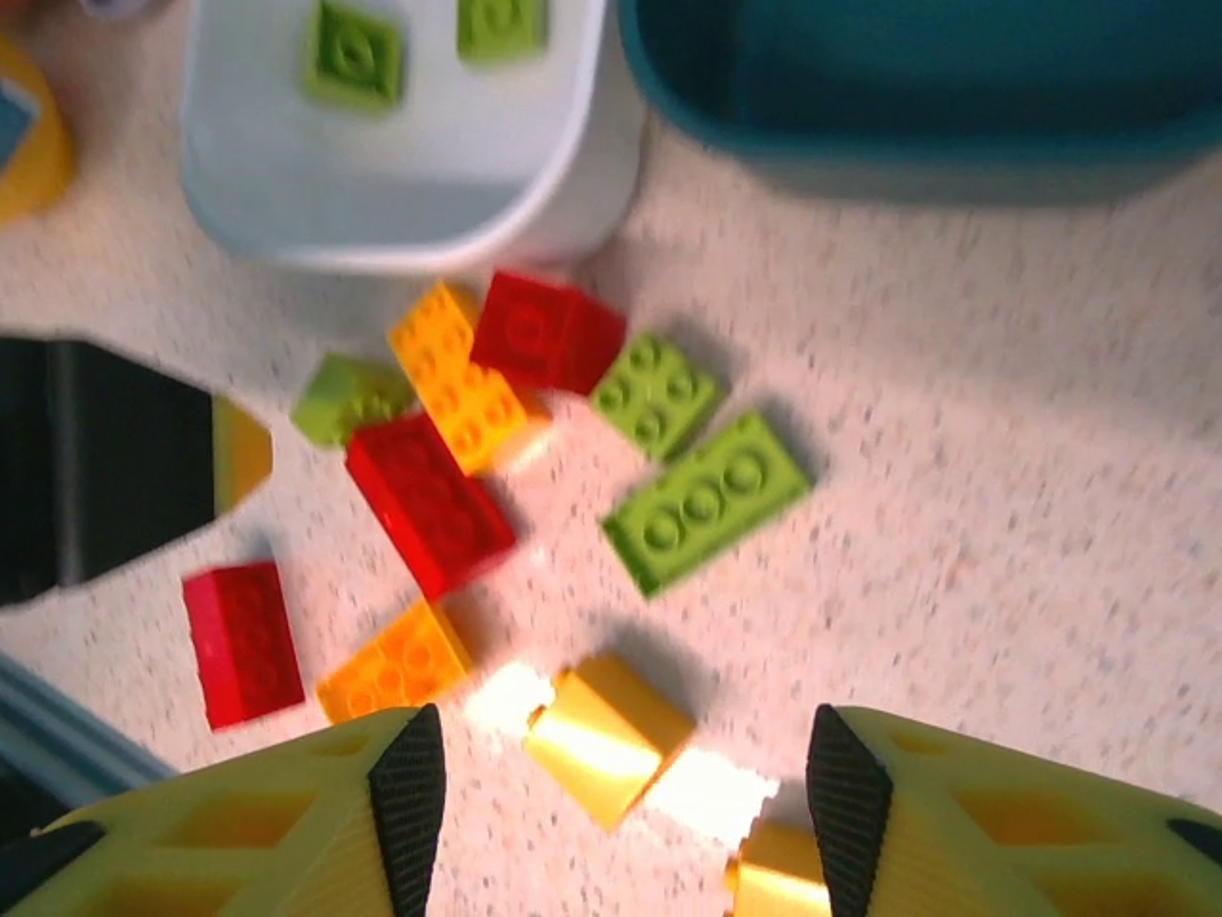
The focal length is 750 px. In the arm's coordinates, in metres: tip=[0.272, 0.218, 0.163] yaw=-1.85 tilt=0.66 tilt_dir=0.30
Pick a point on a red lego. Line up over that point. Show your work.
Red lego: pixel (235, 602)
Spot straight below the gripper: (814, 612)
Gap right in the picture ~ -0.224 m
Gap up in the picture ~ -0.002 m
Picture right, in the arm's axes = (cos(yaw), sin(yaw)) = (cos(-1.85), sin(-1.85)) = (-0.276, -0.961)
Picture up, in the arm's axes = (-sin(yaw), cos(yaw)) = (0.961, -0.276)
Move = gap right * picture right + gap up * picture up = -0.224 * (-0.276, -0.961) + (-0.002) * (0.961, -0.276) = (0.060, 0.216) m
New position = tip + move = (0.272, 0.218) + (0.060, 0.216) = (0.332, 0.434) m
Length of the move = sqrt(0.060**2 + 0.216**2) = 0.224 m
Lined up to begin with (within 0.02 m)? 0.224 >= 0.02, so no
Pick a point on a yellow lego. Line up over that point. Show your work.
Yellow lego: pixel (608, 736)
Spot straight below the gripper: (814, 612)
Gap right in the picture ~ -0.057 m
Gap up in the picture ~ -0.035 m
Picture right, in the arm's axes = (cos(yaw), sin(yaw)) = (cos(-1.85), sin(-1.85)) = (-0.276, -0.961)
Picture up, in the arm's axes = (-sin(yaw), cos(yaw)) = (0.961, -0.276)
Move = gap right * picture right + gap up * picture up = -0.057 * (-0.276, -0.961) + (-0.035) * (0.961, -0.276) = (-0.018, 0.064) m
New position = tip + move = (0.272, 0.218) + (-0.018, 0.064) = (0.254, 0.282) m
Length of the move = sqrt((-0.018)**2 + 0.064**2) = 0.066 m
Lined up to begin with (within 0.02 m)? 0.066 >= 0.02, so no
